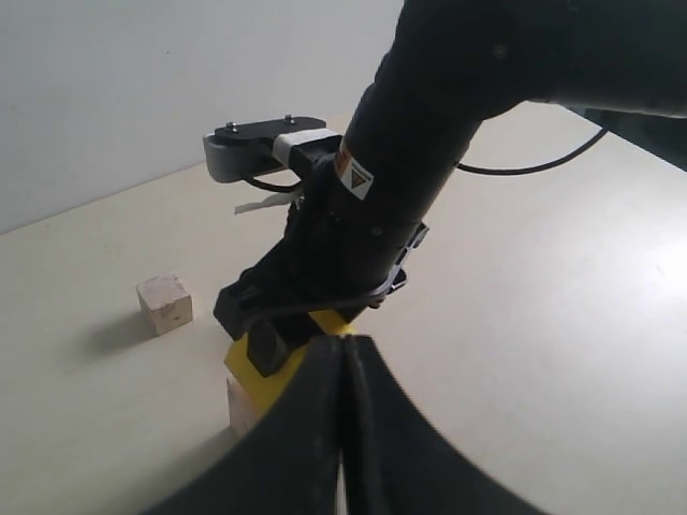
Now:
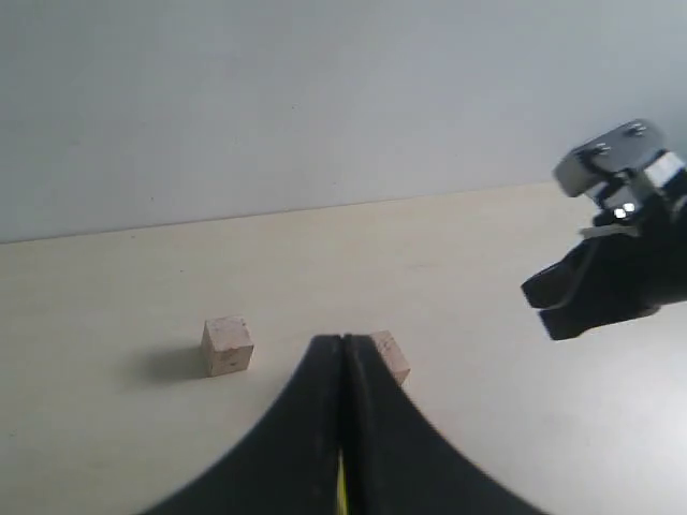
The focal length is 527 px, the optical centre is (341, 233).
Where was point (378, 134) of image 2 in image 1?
[273, 61]
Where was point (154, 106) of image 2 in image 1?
[21, 85]
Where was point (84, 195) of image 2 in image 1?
out of view
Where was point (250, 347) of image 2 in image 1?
[187, 297]
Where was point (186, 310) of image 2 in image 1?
[120, 281]
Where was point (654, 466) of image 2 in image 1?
[595, 307]
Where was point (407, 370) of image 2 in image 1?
hidden
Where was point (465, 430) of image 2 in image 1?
[414, 320]
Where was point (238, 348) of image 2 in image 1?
[175, 301]
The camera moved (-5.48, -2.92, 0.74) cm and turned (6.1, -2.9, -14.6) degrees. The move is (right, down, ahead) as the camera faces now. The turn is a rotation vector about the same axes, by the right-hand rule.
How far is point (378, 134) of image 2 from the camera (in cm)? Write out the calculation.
In image 1: (273, 61)
Lens distortion: small
Without the rotation = (273, 61) rotated by (-6.1, 2.9, 14.6) degrees = (338, 113)
Shift in x = 338 - 378 = -40 px
Pixels from centre = 338 - 341 = -3 px
Depth = (focal length * move right - pixels from centre * move ahead) / shift = (527 * (-5.48) - (-3) * 0.74) / (-40) = (-2887.96 - (-2.22)) / (-40) = -2885.74 / (-40) = 72.1 cm
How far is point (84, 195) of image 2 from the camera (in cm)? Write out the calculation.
In image 1: out of view, so can't triangulate
Depth ≈ 58.4 cm
